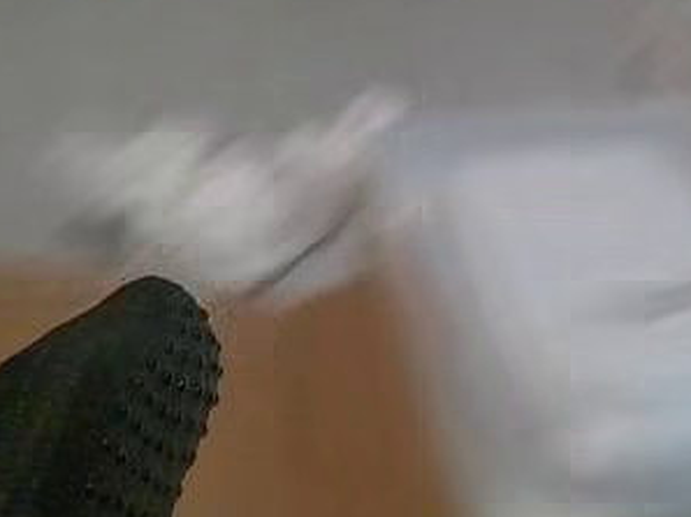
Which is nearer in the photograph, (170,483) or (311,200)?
(170,483)

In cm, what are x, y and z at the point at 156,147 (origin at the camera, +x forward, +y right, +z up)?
(30.0, -5.8, 3.5)

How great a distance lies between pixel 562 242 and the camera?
197mm

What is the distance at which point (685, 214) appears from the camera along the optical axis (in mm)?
207

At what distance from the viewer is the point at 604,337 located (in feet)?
0.559

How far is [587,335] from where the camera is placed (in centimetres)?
17.1

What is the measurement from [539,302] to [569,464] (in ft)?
0.134

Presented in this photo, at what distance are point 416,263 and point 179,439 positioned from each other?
10.7cm

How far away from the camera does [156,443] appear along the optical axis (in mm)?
85

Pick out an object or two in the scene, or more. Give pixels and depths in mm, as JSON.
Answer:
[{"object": "white packet", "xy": [608, 339], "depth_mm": 170}]

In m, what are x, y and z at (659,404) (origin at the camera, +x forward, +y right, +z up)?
(0.156, 0.053, -0.025)

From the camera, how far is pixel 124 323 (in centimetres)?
8.5

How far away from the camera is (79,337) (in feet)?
0.269

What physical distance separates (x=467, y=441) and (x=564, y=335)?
0.103 ft

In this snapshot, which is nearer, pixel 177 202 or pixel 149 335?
pixel 149 335

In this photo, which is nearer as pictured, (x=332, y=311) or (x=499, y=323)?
(x=499, y=323)

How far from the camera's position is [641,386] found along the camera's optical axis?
16.0cm

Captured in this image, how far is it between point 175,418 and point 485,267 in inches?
4.32
